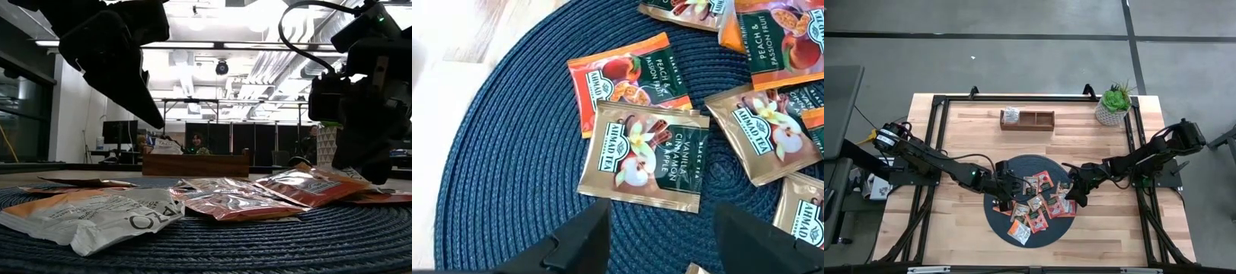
[INFO] gap fingertips the brown-green sachet at x=644, y=157: 8 centimeters
